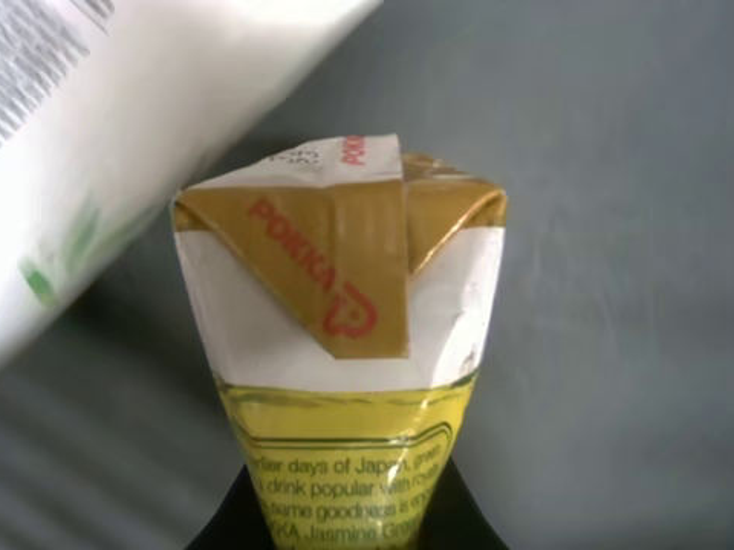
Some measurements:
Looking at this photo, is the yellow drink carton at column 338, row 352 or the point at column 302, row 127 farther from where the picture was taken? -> the point at column 302, row 127
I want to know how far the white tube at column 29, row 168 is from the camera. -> roughly 7.4 centimeters
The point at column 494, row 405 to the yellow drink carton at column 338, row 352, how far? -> roughly 7.5 centimeters
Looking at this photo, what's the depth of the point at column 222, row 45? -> roughly 8.0 centimeters
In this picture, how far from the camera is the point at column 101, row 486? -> roughly 12.2 centimeters
